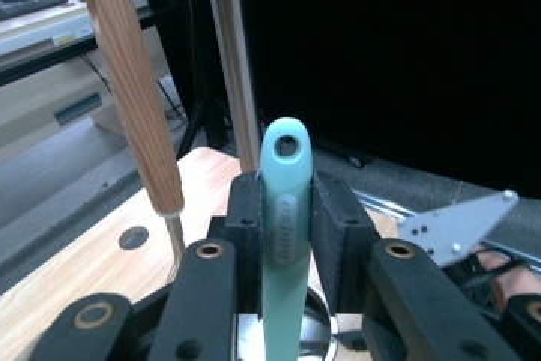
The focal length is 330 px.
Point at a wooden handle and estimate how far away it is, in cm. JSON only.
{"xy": [113, 15], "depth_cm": 11.5}
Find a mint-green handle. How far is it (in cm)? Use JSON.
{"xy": [286, 170], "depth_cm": 9.7}
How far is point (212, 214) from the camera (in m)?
0.549
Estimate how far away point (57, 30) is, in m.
1.193
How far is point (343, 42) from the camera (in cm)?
111.5
